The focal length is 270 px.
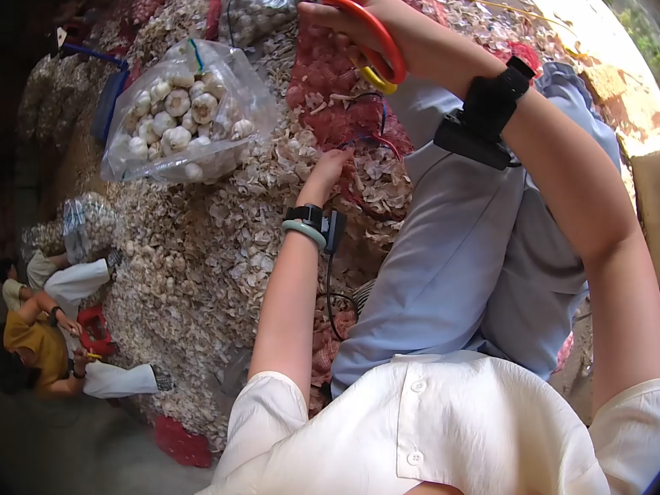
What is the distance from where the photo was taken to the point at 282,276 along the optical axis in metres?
0.361

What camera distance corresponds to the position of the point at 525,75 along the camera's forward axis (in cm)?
12.4

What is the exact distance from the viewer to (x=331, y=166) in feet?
1.412

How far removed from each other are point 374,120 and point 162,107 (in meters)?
0.474

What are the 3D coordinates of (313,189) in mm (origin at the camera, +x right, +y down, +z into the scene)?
(-26, -92, 413)

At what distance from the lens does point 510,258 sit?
25.9cm

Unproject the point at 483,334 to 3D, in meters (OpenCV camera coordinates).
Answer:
(0.210, 0.121, 0.306)

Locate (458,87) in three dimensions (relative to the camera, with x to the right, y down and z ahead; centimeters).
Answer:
(9.8, -12.0, 15.6)

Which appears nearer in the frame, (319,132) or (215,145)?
(215,145)

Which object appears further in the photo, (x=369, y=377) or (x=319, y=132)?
(x=319, y=132)

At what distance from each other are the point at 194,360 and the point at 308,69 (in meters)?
1.126

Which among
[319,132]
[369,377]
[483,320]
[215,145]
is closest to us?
[369,377]

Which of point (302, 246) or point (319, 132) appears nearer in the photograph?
point (302, 246)

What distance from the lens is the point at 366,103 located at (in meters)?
0.551

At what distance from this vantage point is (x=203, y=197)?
0.776 m

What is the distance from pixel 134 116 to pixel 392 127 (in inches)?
22.90

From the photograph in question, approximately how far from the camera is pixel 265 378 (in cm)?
25.7

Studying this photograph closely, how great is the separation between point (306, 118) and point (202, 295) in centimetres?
71.3

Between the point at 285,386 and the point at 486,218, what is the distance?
0.267 m

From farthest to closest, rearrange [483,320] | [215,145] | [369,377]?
[215,145], [483,320], [369,377]

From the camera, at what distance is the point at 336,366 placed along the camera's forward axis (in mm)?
361

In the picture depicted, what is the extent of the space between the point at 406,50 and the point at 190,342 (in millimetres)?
1140

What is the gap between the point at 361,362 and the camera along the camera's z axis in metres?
0.327
